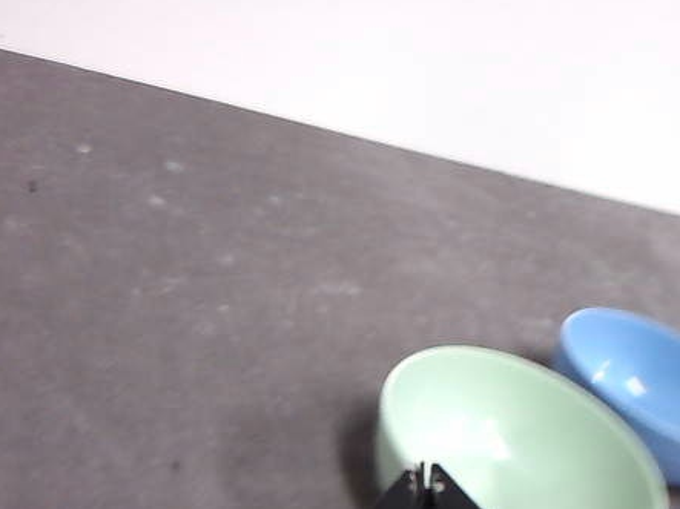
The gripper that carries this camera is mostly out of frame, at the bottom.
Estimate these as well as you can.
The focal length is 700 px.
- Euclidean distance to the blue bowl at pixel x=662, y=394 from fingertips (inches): 15.5
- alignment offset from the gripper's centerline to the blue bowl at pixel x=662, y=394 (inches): right by 6.6 / down by 5.2
